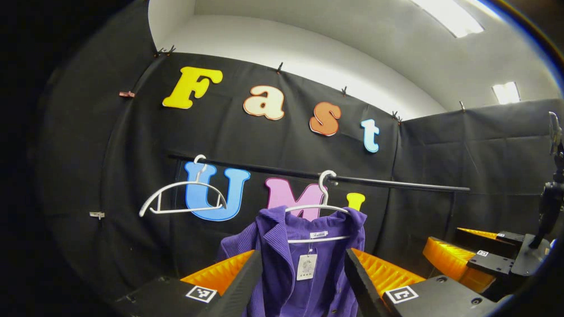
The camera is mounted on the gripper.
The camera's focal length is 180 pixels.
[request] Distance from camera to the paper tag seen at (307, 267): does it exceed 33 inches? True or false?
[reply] False.
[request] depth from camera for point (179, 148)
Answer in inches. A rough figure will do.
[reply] About 31 inches.
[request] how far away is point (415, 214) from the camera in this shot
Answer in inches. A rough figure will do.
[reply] About 33 inches.
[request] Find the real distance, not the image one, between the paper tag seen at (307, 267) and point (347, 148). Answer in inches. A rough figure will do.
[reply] About 33 inches.
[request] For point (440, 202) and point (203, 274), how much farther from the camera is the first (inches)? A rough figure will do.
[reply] About 24 inches.
